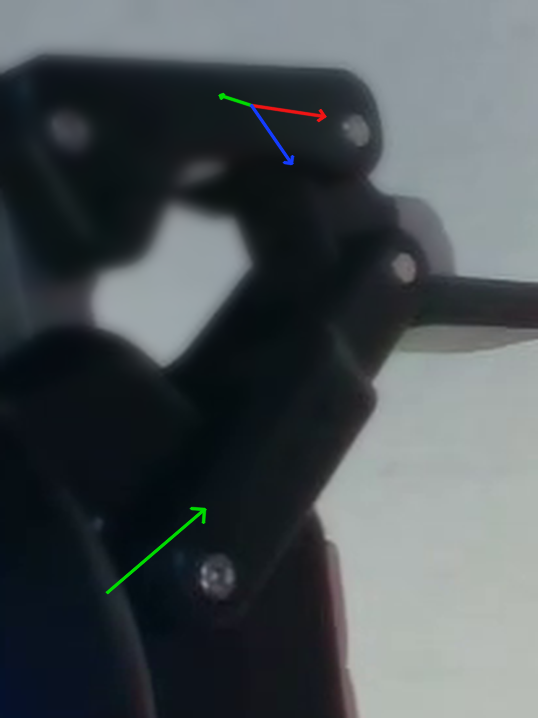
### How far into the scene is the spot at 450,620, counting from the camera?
606 millimetres

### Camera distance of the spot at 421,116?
619 millimetres

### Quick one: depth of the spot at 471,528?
600 millimetres

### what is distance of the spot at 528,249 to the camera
586 millimetres

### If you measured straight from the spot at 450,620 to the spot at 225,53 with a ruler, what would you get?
261 millimetres

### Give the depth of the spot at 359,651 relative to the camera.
633 millimetres

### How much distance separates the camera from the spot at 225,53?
690 millimetres

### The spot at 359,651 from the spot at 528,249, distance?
176 millimetres

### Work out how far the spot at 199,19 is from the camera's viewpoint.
699 millimetres

